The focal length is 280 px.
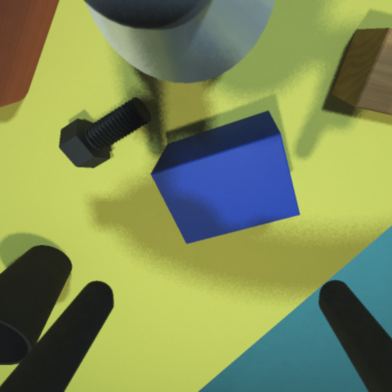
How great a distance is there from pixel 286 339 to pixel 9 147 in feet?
4.899

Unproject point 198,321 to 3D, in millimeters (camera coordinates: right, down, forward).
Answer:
(4, 153, 341)

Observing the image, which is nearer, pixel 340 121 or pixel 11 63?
pixel 11 63

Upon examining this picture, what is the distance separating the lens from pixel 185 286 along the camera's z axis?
1.024 feet

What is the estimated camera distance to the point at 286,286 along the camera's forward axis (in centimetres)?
29.8

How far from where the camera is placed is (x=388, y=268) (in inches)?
42.66

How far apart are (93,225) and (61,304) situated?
0.435ft

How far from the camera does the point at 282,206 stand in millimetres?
182

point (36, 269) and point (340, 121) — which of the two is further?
point (36, 269)

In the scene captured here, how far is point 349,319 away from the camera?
9.4 cm

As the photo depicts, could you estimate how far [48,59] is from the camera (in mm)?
208

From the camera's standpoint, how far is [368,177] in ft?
0.740

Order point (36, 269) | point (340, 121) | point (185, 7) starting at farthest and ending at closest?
1. point (36, 269)
2. point (340, 121)
3. point (185, 7)

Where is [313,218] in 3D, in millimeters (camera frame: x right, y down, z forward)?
(110, 21, 251)

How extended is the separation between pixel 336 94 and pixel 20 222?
302 millimetres

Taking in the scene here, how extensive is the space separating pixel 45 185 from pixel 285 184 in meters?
0.211

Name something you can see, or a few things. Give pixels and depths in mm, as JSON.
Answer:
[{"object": "box", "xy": [227, 179], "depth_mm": 176}, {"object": "bolt", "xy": [101, 134], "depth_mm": 206}, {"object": "cup", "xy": [13, 307], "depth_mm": 233}]

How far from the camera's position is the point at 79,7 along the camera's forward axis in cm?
18.9
